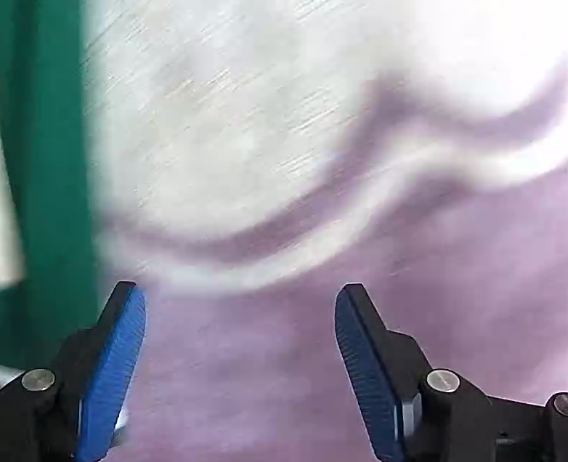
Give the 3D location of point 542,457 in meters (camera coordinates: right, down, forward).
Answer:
(0.047, 0.042, 0.064)

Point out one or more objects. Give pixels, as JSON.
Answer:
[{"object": "lilac blanket", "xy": [315, 49]}]

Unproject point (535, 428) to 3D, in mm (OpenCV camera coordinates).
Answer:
(47, 38, 68)

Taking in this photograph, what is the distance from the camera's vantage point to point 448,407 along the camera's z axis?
0.07 meters

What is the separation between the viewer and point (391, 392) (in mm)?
78

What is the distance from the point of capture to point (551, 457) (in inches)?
2.38

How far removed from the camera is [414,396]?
75 millimetres

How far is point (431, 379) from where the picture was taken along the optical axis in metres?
0.08

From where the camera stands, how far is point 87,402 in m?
0.08

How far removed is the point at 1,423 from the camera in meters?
0.06

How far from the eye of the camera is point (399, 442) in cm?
6.9
